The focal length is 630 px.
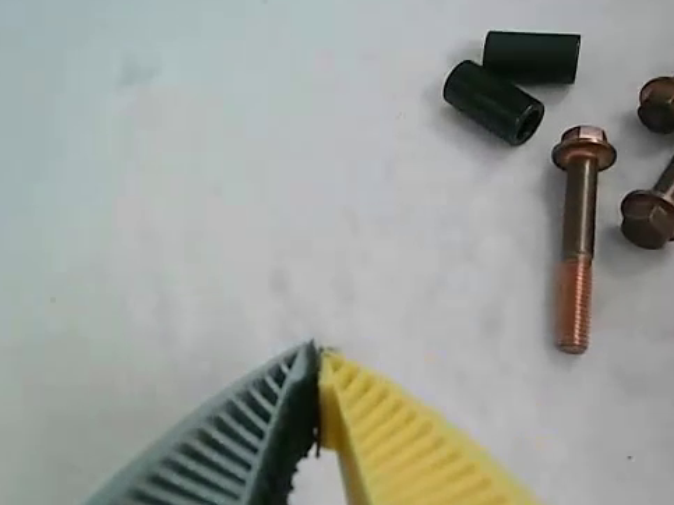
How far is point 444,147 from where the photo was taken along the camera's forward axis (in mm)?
225

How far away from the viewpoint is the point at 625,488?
0.543 feet

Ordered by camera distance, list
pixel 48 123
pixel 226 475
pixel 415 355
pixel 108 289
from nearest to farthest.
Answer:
1. pixel 226 475
2. pixel 415 355
3. pixel 108 289
4. pixel 48 123

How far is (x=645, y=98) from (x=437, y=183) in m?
0.074

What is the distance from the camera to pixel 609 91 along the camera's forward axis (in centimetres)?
21.6

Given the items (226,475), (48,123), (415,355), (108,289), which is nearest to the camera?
(226,475)

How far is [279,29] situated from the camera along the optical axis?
270 mm

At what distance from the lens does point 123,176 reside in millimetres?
257

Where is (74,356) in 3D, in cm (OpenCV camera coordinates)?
(-9.2, 3.6, 22.6)

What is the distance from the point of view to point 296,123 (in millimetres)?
246

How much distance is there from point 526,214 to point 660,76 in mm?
69

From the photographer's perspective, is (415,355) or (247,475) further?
(415,355)

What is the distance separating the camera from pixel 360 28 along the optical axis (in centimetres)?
25.8

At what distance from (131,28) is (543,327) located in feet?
0.749

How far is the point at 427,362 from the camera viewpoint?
0.194 metres

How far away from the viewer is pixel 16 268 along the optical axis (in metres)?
0.250

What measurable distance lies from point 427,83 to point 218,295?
11.1 cm

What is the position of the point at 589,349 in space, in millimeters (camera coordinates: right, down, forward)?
(74, 28, 183)

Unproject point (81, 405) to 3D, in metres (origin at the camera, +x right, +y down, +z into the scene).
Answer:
(-0.086, 0.051, 0.217)

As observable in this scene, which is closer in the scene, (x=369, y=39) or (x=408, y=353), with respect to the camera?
(x=408, y=353)

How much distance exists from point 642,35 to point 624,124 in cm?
3.8
